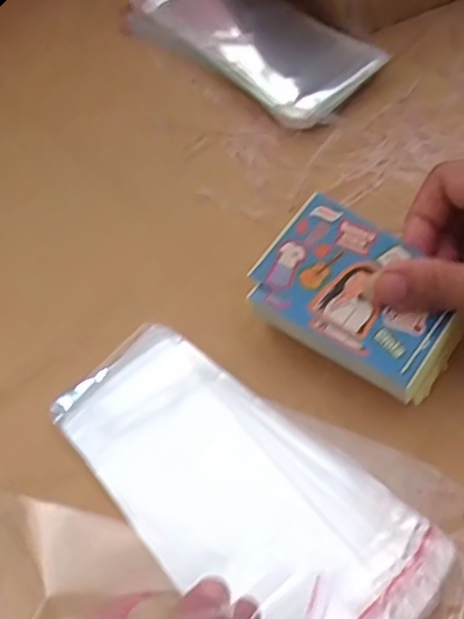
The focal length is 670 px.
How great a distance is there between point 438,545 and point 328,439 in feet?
0.234

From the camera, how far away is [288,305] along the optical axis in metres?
0.328

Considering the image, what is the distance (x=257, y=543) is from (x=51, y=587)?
0.115 metres

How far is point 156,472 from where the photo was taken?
1.043 ft

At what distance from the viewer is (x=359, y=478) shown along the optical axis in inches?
12.19

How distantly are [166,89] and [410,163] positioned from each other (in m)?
0.173

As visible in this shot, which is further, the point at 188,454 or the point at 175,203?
the point at 175,203

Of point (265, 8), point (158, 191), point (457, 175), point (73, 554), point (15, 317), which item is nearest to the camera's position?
point (73, 554)

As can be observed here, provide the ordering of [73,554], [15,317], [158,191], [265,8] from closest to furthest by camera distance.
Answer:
[73,554], [15,317], [158,191], [265,8]

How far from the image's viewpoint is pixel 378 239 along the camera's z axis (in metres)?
0.337

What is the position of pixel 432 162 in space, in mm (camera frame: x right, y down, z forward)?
(122, -89, 405)

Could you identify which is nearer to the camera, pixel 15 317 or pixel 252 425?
pixel 252 425

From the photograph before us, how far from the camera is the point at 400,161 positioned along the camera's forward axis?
40.7 centimetres

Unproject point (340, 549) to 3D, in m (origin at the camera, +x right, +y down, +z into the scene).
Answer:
(0.048, 0.107, 0.291)

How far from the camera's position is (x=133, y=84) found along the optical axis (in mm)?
472

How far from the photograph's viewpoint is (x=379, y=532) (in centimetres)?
29.1

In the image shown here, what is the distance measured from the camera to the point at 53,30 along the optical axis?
0.520 m

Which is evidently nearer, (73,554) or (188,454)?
(73,554)

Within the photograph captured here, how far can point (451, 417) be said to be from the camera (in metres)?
0.327

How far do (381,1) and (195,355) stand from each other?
0.279 m

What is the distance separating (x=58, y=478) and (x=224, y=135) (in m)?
0.237

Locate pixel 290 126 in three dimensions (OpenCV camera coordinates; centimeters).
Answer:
(3.8, -11.6, 43.1)

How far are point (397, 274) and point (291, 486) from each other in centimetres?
11.1
